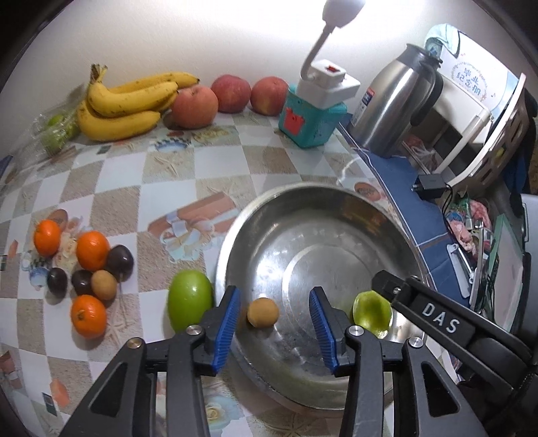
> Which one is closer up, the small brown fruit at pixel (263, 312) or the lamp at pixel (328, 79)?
the small brown fruit
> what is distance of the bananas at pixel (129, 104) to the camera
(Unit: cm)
19.7 cm
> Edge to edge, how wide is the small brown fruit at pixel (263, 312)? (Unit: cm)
2.5 cm
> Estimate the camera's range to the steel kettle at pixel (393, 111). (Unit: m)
0.300 m
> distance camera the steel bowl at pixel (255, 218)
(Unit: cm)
18.4 cm
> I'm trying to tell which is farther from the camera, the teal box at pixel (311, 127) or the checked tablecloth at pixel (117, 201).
the teal box
